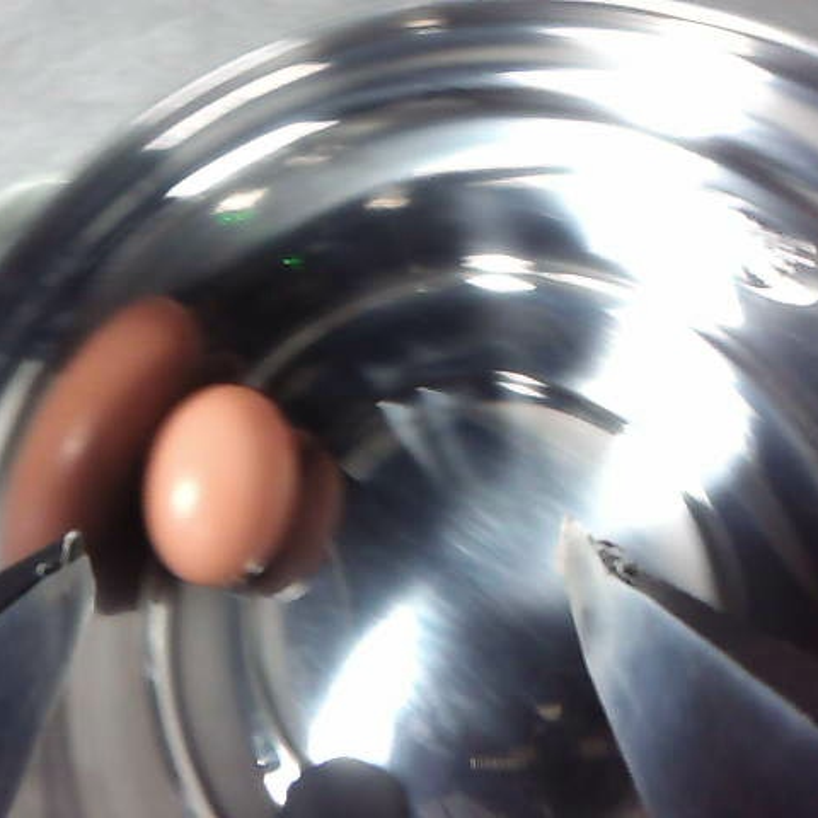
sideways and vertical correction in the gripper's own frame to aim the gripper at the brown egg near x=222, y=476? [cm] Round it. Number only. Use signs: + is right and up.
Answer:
(-3, -2)
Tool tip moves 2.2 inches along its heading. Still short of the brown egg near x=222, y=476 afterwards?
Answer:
yes
